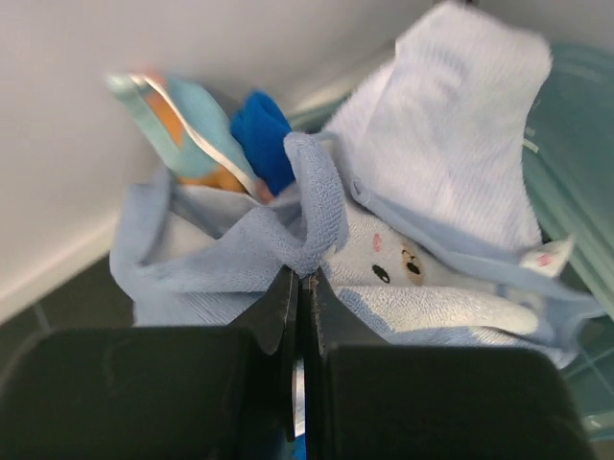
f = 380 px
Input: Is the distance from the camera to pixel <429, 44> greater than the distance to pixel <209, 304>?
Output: Yes.
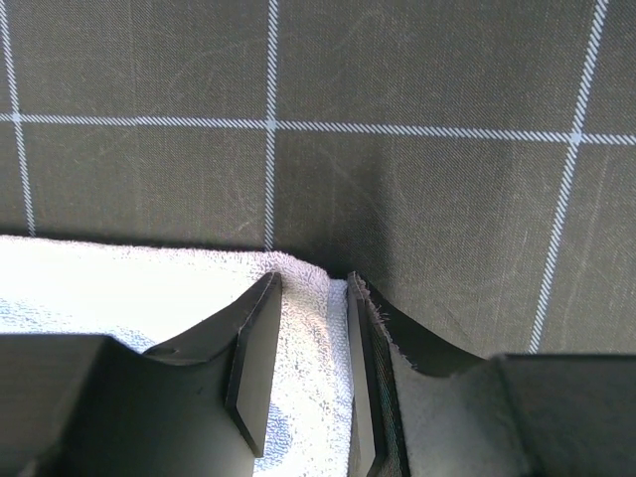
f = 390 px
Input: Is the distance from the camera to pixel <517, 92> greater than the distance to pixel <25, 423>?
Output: Yes.
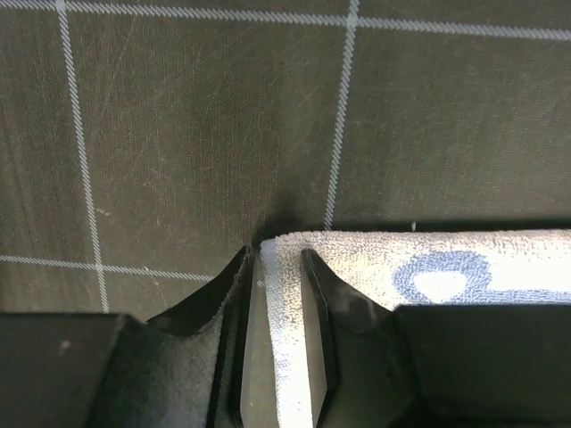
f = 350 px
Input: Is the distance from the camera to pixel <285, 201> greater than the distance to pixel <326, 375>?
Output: Yes.
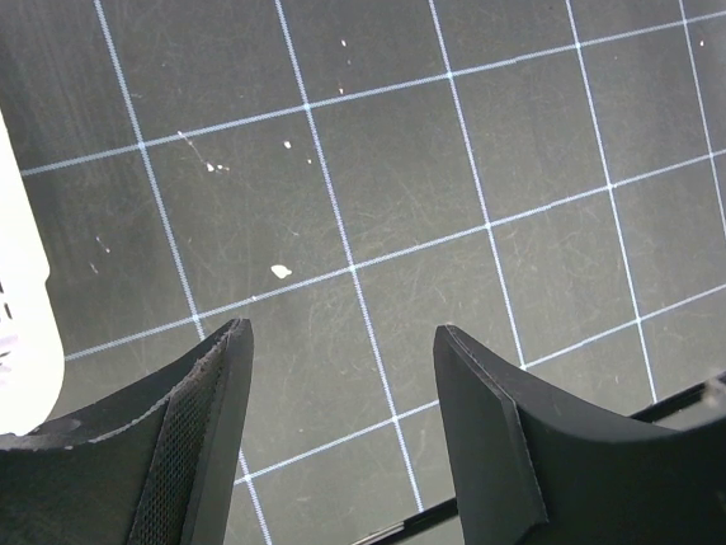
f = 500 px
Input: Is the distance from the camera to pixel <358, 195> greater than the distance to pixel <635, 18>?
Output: No.
